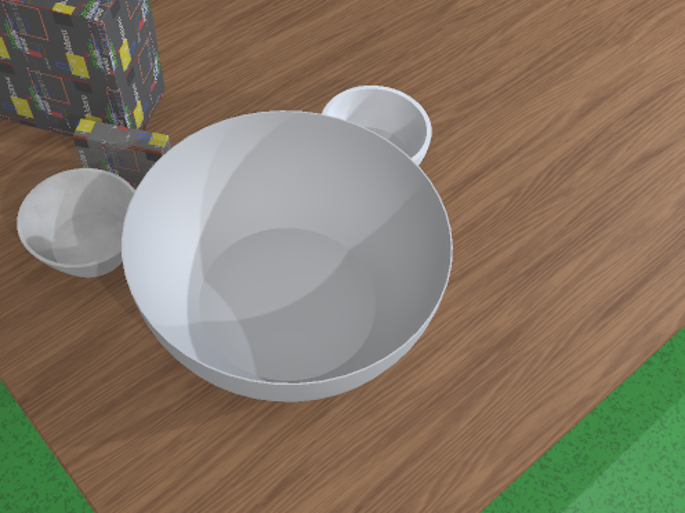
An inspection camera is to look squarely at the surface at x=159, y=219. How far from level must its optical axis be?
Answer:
20 degrees
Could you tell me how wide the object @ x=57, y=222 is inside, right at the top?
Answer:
0.096 meters
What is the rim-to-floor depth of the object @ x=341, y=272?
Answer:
0.099 meters
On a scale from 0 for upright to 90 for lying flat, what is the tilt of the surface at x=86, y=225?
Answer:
90 degrees
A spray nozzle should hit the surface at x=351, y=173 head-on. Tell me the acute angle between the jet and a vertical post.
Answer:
68 degrees
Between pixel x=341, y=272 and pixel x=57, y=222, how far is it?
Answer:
0.254 meters
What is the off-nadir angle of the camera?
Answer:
33 degrees
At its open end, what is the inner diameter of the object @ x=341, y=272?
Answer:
0.243 meters
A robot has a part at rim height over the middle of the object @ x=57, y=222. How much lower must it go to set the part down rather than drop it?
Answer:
0.039 meters
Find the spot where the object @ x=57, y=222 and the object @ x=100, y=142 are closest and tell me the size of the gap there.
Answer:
0.020 meters
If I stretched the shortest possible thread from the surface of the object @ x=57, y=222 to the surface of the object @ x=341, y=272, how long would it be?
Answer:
0.020 meters
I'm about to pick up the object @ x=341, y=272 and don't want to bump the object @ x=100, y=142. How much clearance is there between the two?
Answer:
0.041 meters
